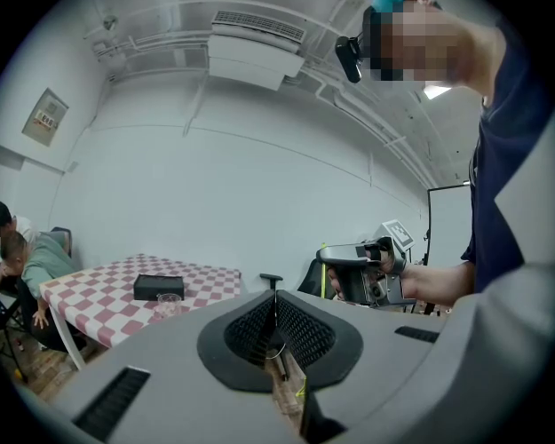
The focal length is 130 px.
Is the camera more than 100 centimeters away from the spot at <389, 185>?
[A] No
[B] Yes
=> B
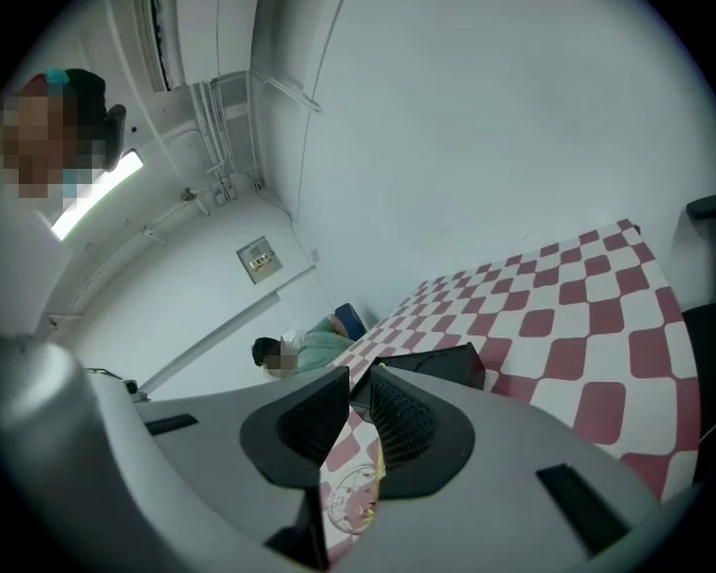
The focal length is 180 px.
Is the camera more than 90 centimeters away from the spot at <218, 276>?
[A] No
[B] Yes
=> B
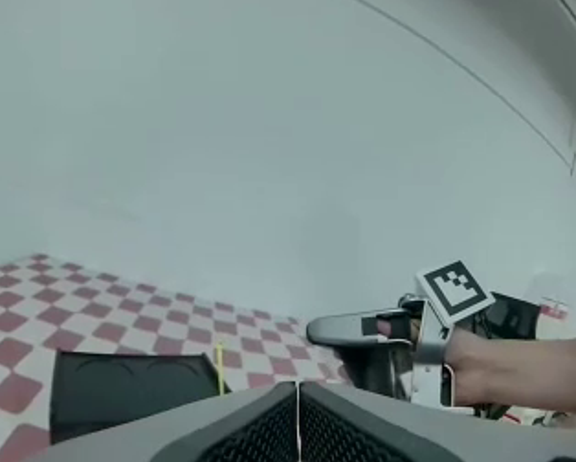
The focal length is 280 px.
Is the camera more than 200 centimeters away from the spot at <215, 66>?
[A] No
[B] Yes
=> A
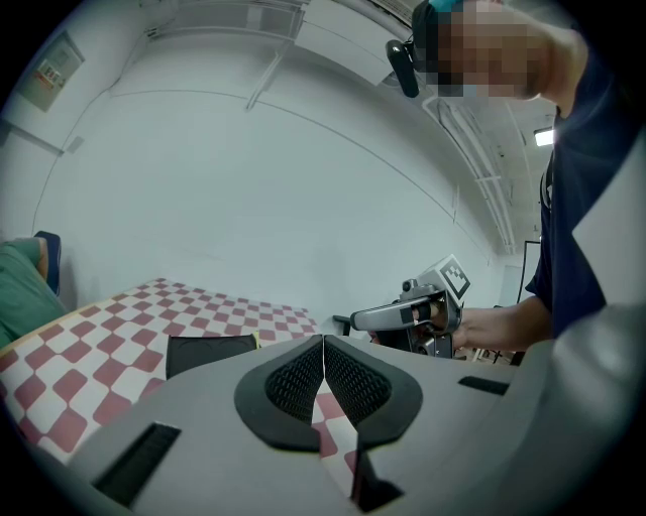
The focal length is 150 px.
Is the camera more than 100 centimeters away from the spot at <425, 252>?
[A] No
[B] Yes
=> B
